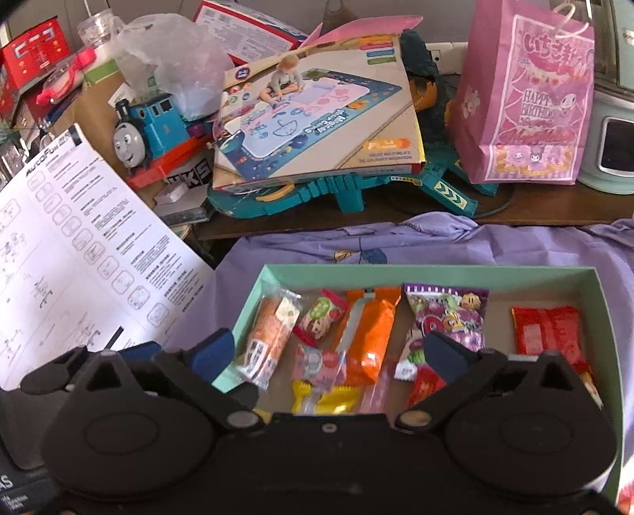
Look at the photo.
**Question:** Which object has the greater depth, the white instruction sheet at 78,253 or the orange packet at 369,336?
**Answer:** Looks like the white instruction sheet.

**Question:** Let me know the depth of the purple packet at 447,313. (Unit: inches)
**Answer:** About 10 inches from the camera.

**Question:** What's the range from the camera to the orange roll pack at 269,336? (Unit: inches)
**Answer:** It's 12 inches away.

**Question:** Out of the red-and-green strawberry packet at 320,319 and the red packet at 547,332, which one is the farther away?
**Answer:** The farther one is the red-and-green strawberry packet.

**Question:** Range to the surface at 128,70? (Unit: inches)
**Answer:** It's about 17 inches away.

